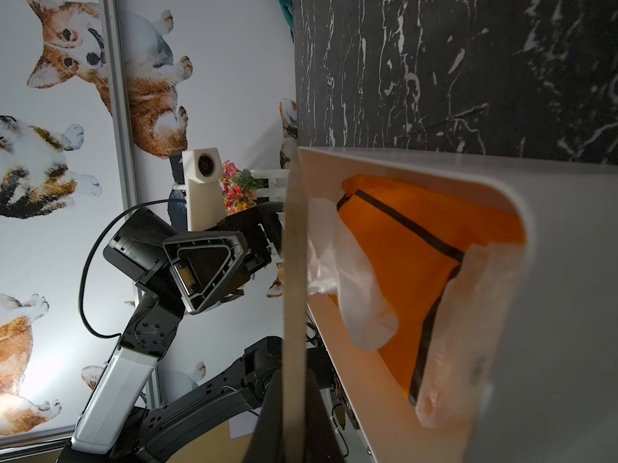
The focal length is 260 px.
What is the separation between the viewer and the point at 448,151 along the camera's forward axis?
0.635ft

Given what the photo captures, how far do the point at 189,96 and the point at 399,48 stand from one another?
1.859ft

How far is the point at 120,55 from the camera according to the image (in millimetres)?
576

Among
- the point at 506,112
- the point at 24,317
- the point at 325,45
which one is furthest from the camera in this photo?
the point at 24,317

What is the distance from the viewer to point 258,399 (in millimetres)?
404

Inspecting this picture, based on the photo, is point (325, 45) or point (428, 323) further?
point (325, 45)

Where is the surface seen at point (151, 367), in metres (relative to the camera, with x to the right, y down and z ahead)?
(-0.220, 0.177, 0.345)

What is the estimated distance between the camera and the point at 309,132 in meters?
0.534

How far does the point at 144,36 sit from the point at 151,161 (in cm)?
26.9

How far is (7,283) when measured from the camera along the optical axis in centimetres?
57.9

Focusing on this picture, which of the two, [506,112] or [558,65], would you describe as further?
[506,112]

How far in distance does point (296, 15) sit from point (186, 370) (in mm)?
879

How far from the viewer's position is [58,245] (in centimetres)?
59.7

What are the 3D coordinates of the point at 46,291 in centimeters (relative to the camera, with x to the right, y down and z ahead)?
(-65.0, 13.9, 60.0)

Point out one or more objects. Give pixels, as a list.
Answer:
- orange tissue pack [396,261]

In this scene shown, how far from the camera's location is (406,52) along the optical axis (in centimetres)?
23.2

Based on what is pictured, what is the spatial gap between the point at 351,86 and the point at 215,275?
27.6 centimetres

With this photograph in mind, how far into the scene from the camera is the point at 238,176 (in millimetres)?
551
